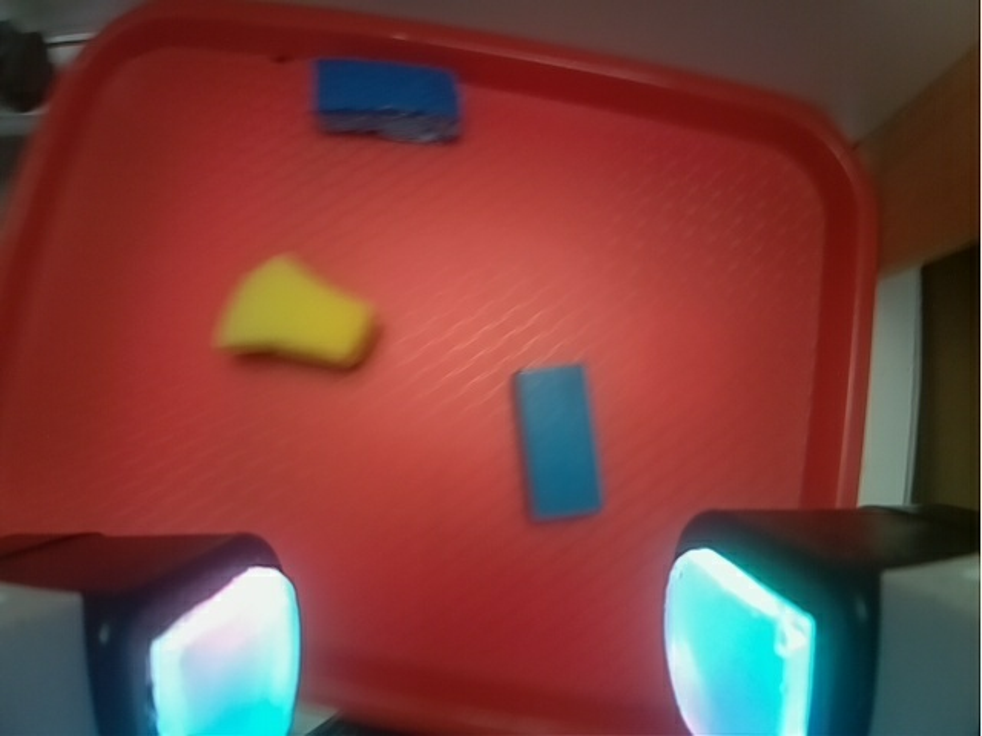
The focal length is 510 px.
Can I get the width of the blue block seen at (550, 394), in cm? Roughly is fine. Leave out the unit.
3
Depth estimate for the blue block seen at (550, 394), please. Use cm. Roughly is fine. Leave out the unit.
21
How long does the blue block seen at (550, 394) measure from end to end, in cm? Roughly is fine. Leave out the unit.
6
